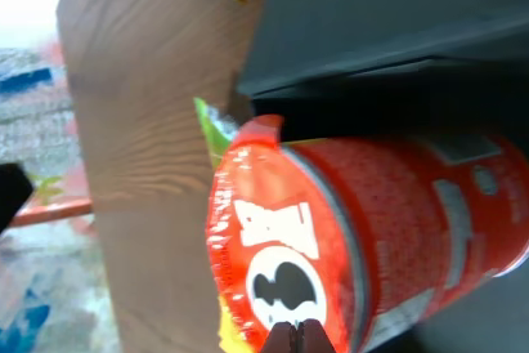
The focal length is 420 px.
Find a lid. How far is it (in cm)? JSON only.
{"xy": [278, 241], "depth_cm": 11.5}
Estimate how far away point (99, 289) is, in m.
1.008
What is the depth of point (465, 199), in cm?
12.4
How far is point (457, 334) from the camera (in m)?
0.193
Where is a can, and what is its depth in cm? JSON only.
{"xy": [364, 227], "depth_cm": 10.0}
